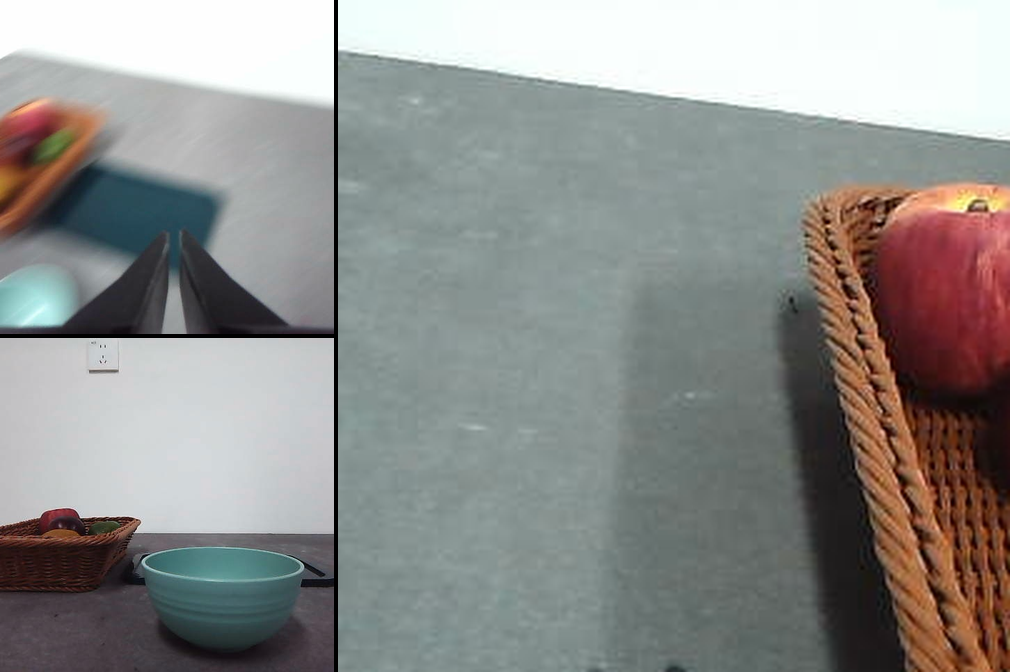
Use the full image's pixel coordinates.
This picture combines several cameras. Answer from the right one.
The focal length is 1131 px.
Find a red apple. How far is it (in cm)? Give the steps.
Position in the image: (976, 286)
Opposite edges: (977, 186), (977, 395)
Size in pixels = 395 - 186 = 209 px
Physical size ~ 7.1 cm
Depth = focal length * physical size / size in pixels = 1131 * 7.1 / 209 = 38.4 cm
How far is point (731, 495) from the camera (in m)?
0.355
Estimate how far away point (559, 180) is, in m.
0.565
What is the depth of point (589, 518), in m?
0.337
